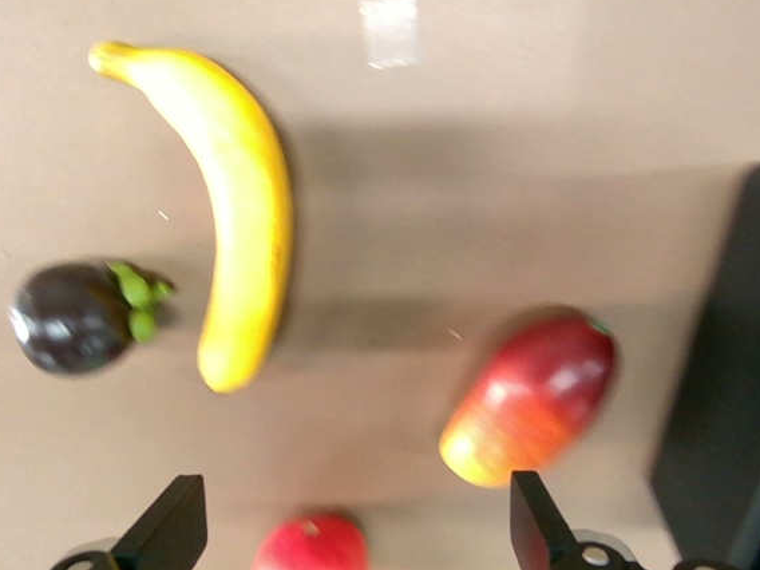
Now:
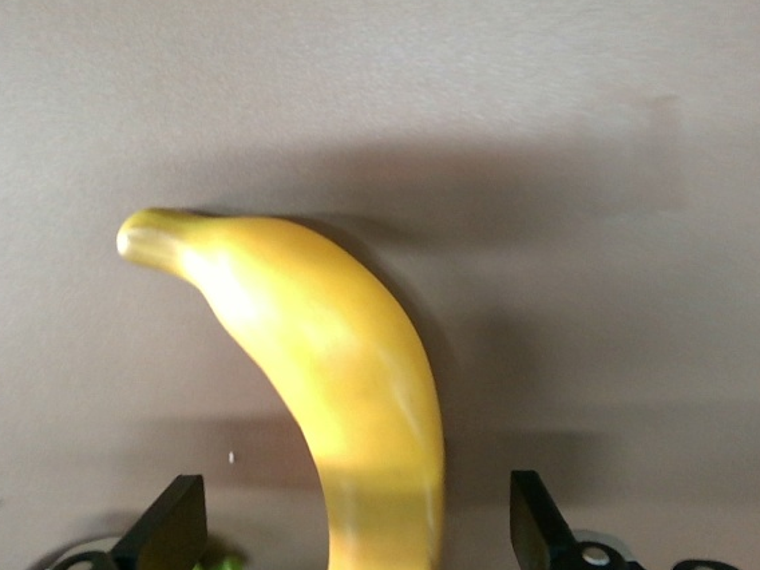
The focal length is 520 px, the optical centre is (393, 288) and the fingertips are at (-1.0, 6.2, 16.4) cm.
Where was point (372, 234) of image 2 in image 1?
[246, 68]
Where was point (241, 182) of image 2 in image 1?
[167, 30]
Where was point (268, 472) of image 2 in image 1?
[186, 228]
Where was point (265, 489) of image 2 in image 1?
[185, 237]
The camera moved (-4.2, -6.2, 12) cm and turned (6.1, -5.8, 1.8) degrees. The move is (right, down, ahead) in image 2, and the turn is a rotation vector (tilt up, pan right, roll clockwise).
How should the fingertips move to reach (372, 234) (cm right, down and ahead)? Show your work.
Same point in image 1: (246, 68)
Lens distortion: small
Corrected for the turn = (246, 68) rotated by (-6.1, 5.8, -1.8) degrees = (300, 138)
Shift in y = 138 - 234 = -96 px
Pixels from centre = 138 - 288 = -150 px
Depth = (focal length * move down - pixels from centre * move ahead) / shift = (520 * (-6.2) - (-150) * 12) / (-96) = (-3224 - (-1800)) / (-96) = -1424 / (-96) = 14.8 cm
Right of the camera = (x - centre x) * depth / focal length = (372 - 393) * 14.8 / 520 = -0.6 cm
Down from the camera = (y - centre y) * depth / focal length = (234 - 288) * 14.8 / 520 = -1.5 cm
Offset = (right, down, depth) - fingertips = (-0.6, -1.5, 14.8) - (-1.0, 6.2, 16.4) = (0.4, -7.7, -1.6) cm
If I closed now, would that point be between the fingertips? no
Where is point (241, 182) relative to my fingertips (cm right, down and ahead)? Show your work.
Same point in image 1: (167, 30)
Lens distortion: small
Corrected for the turn = (167, 30) rotated by (-6.1, 5.8, -1.8) degrees = (229, 110)
Shift in y = 110 - 182 = -72 px
Pixels from centre = 110 - 288 = -178 px
Depth = (focal length * move down - pixels from centre * move ahead) / shift = (520 * (-6.2) - (-178) * 12) / (-72) = (-3224 - (-2136)) / (-72) = -1088 / (-72) = 15.1 cm
Right of the camera = (x - centre x) * depth / focal length = (241 - 393) * 15.1 / 520 = -4.4 cm
Down from the camera = (y - centre y) * depth / focal length = (182 - 288) * 15.1 / 520 = -3.1 cm
Offset = (right, down, depth) - fingertips = (-4.4, -3.1, 15.1) - (-1.0, 6.2, 16.4) = (-3.4, -9.3, -1.3) cm
If I closed now, would that point be between the fingertips? no
